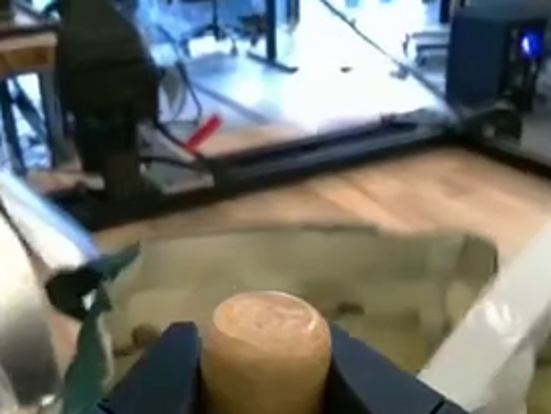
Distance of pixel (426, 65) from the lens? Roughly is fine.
424 centimetres

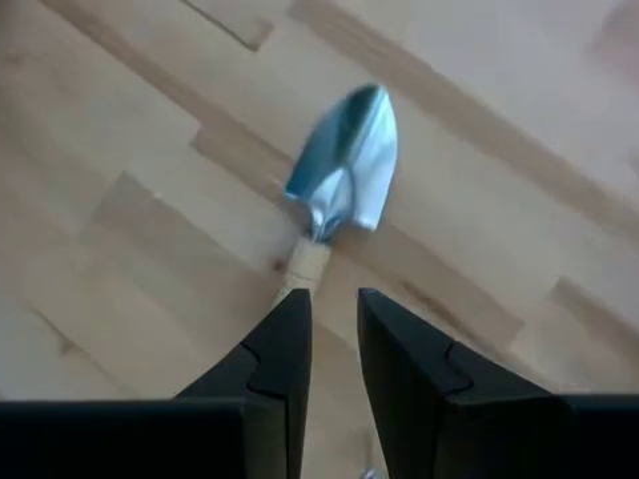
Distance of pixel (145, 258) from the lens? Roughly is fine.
22 centimetres

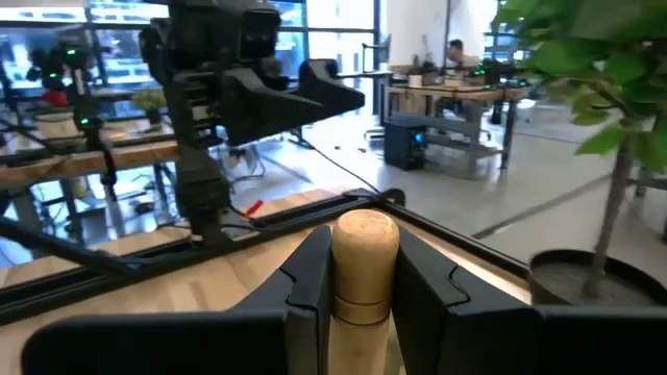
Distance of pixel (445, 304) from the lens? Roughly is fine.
6 centimetres

